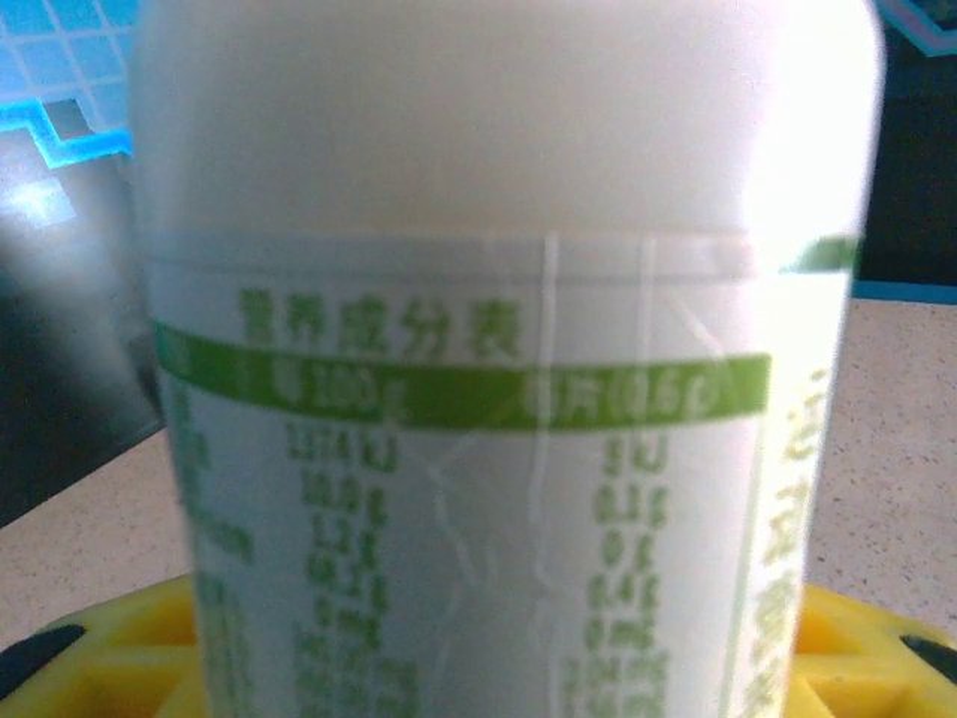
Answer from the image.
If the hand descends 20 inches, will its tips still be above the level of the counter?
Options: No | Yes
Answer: No
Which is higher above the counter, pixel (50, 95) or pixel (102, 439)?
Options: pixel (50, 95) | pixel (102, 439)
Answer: pixel (50, 95)
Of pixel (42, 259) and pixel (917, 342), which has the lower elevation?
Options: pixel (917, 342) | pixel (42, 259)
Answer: pixel (917, 342)
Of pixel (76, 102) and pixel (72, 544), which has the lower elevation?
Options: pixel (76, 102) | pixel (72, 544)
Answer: pixel (72, 544)
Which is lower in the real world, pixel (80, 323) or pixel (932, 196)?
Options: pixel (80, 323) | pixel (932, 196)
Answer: pixel (932, 196)
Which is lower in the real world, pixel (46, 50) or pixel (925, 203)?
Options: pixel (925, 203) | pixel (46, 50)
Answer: pixel (925, 203)
